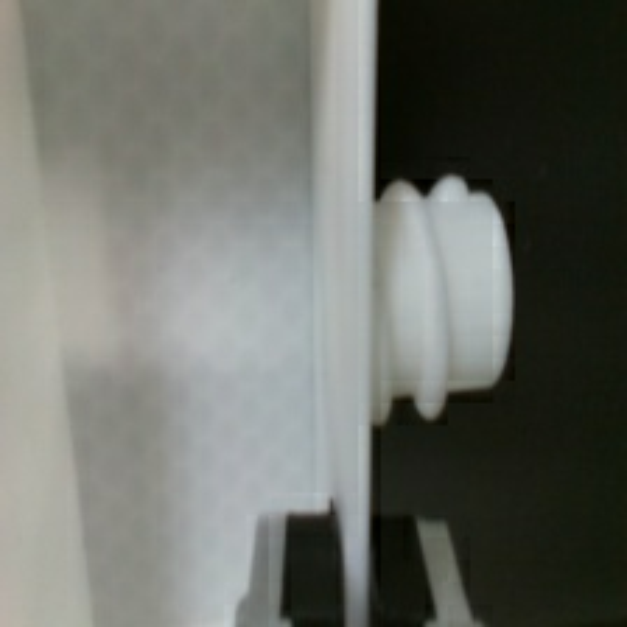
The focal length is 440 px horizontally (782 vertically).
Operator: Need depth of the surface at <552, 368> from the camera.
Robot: The depth of the surface at <552, 368> is 0.133m.
